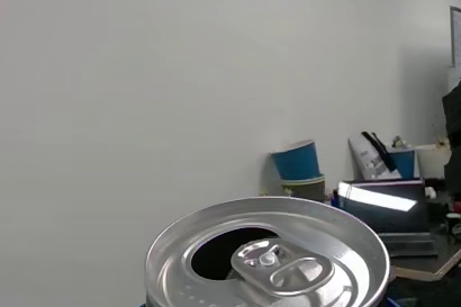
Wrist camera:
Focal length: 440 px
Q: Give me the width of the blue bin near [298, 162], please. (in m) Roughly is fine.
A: 0.18 m.
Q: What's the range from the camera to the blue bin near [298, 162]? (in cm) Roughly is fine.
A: 193 cm.
